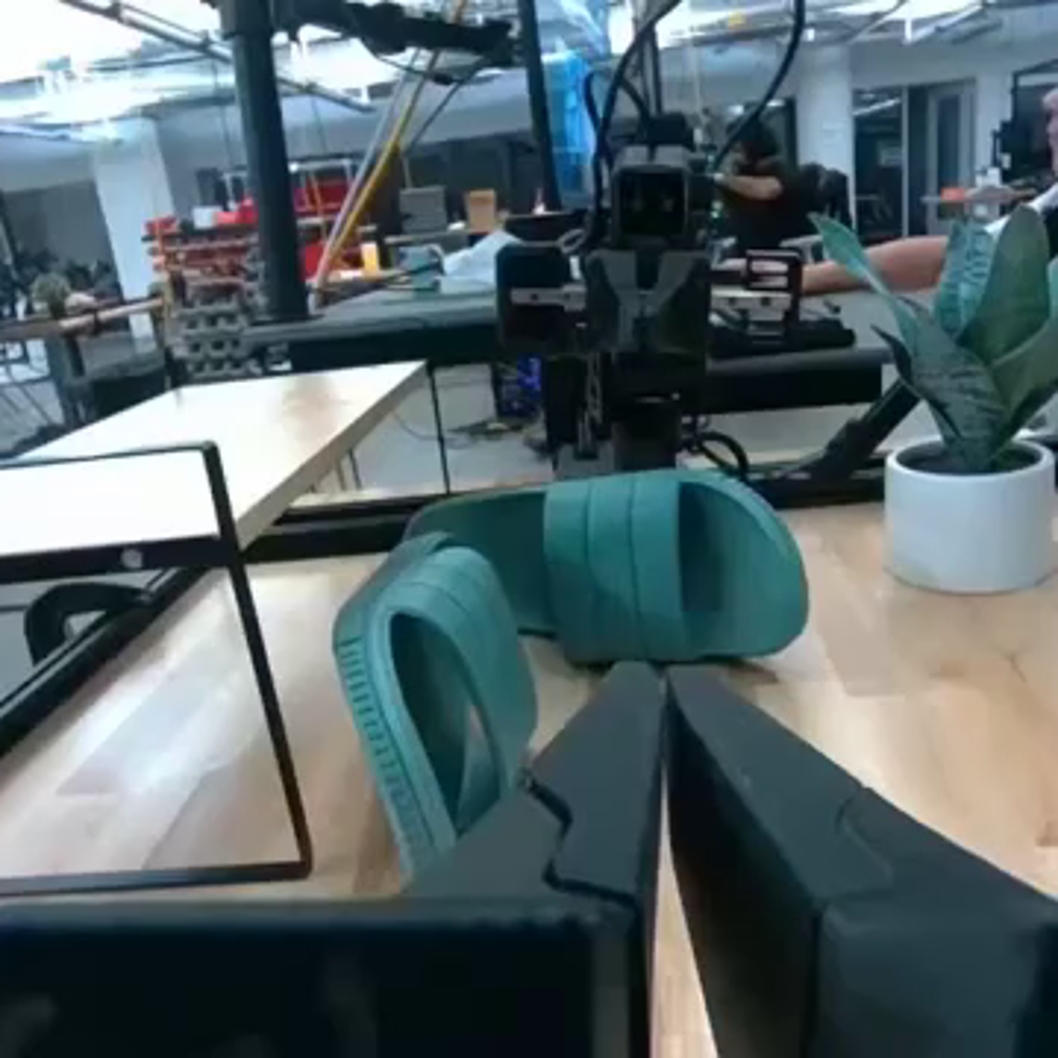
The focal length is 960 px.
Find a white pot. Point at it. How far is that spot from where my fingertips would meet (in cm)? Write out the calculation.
Where the fingertips would meet: at (661, 705), depth ≈ 11.0 cm
White pot: at (965, 518), depth ≈ 52.1 cm
Ahead = object depth − fingertip depth = 52.1 − 11.0 = 41.1 cm
Right of the fingertips ≈ 20.5 cm
Down from the fingertips ≈ -3.0 cm
Straight-line distance = √(ahead² + right² + down²) = √(41.1² + 20.5² + (-3.0)²) = 46.0 cm
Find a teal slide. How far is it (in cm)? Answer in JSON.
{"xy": [645, 559], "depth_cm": 44.3}
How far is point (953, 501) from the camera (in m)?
0.522
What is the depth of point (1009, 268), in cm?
50.7
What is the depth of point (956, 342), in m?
0.524
